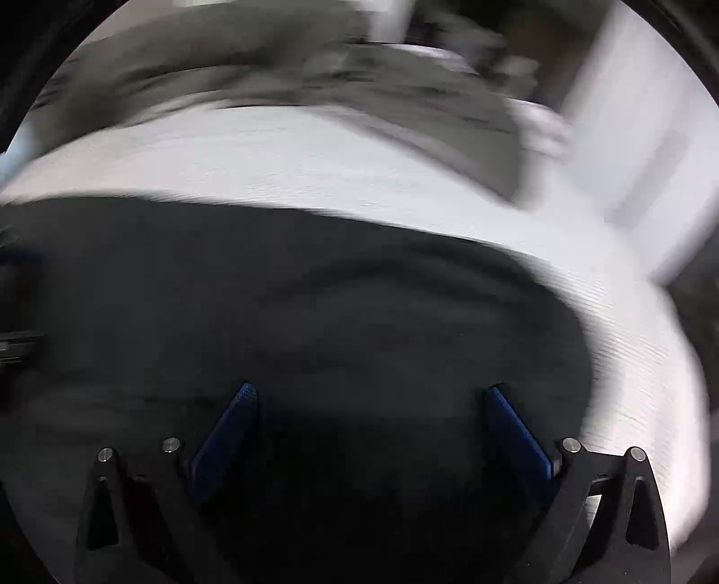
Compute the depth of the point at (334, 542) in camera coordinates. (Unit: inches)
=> 2.9 in
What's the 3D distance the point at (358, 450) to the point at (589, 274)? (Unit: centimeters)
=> 39.3 cm
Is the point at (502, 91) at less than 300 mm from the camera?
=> no
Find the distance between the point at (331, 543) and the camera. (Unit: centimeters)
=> 7.4 cm
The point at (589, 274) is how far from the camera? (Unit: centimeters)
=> 30.3 cm
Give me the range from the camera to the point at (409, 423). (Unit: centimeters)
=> 10.9 cm
